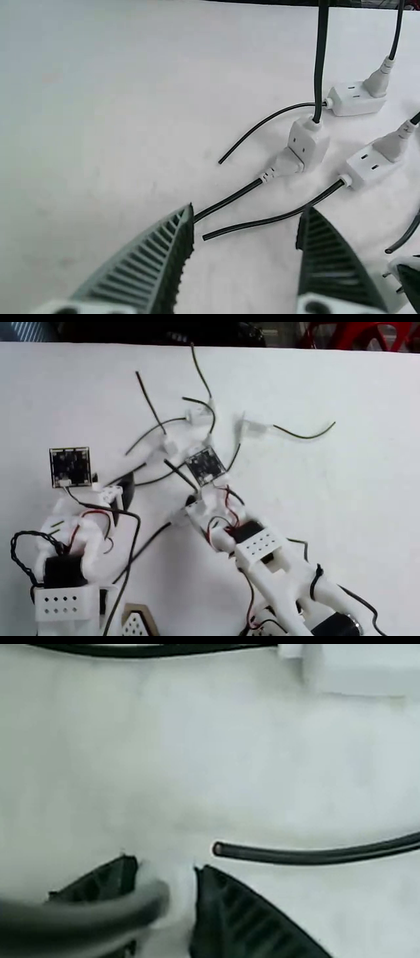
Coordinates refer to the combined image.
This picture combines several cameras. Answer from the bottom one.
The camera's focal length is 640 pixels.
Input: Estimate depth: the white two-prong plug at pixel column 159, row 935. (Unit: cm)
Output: 12.4 cm.
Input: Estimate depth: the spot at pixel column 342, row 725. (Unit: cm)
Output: 18.0 cm.
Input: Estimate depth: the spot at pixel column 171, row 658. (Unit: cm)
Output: 18.5 cm.
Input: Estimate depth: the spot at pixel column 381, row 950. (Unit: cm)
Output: 16.4 cm.
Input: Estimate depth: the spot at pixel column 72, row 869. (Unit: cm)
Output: 16.7 cm.
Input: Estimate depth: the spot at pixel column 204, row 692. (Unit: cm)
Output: 18.2 cm.
